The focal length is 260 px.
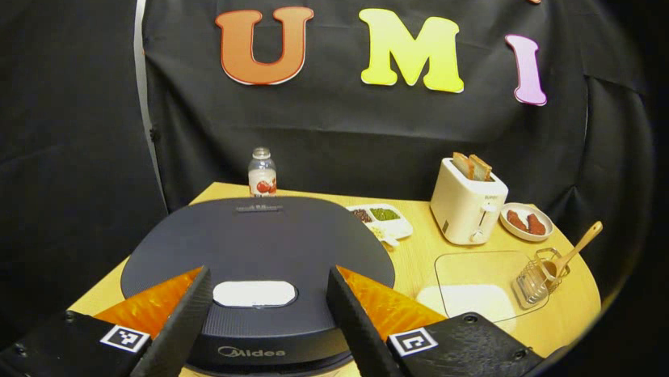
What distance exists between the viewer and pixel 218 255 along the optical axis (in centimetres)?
16.1

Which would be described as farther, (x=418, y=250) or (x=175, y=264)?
(x=418, y=250)

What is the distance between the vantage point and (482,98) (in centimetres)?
68.3

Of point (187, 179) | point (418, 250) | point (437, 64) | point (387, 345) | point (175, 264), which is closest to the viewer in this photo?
point (387, 345)

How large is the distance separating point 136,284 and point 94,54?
2.608 feet

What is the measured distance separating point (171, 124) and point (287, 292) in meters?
0.810

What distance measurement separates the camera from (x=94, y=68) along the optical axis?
41.4cm

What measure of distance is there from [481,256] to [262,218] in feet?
1.633

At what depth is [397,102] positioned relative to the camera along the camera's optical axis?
698 mm

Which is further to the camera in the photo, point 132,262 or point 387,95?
point 387,95

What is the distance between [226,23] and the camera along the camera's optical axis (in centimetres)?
57.3

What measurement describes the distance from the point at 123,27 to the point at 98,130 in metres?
0.396

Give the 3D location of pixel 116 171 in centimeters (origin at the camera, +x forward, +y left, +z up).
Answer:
(60.1, 68.1, 4.9)

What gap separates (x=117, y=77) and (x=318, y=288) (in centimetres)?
85.6

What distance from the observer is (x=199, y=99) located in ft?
2.185

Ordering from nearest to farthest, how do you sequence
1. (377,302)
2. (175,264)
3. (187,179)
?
(377,302), (175,264), (187,179)

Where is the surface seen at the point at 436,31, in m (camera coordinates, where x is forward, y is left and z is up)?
(0.601, -0.344, 0.517)

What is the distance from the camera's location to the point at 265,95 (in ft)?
2.222

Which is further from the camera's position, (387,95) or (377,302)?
(387,95)

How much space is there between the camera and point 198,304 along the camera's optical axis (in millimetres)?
105

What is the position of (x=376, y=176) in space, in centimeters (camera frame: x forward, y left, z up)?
(79.0, -13.2, 3.9)

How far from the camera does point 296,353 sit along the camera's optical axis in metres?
0.124
